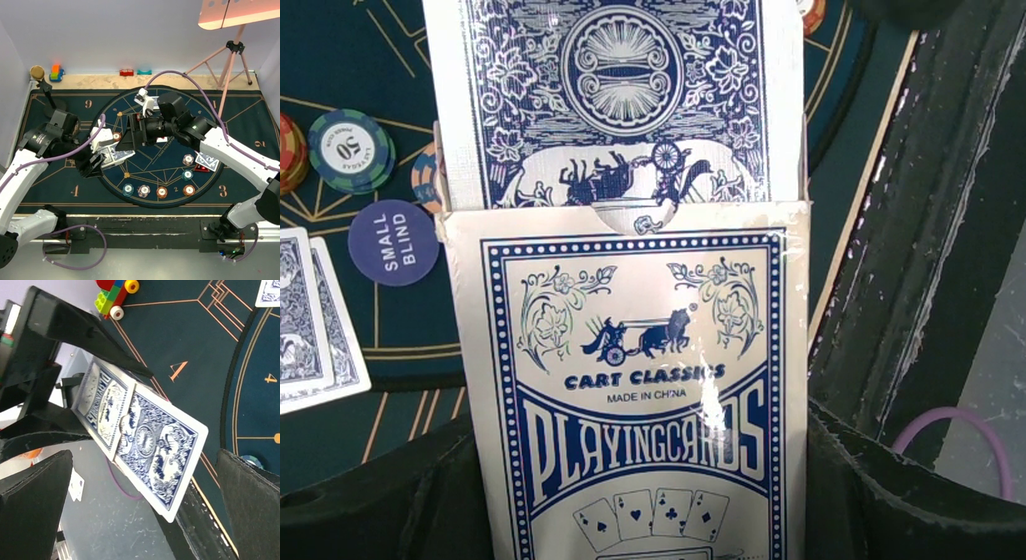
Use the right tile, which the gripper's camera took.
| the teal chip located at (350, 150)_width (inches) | 1.6 |
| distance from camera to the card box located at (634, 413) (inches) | 3.9 |
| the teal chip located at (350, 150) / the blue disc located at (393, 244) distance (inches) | 2.0 |
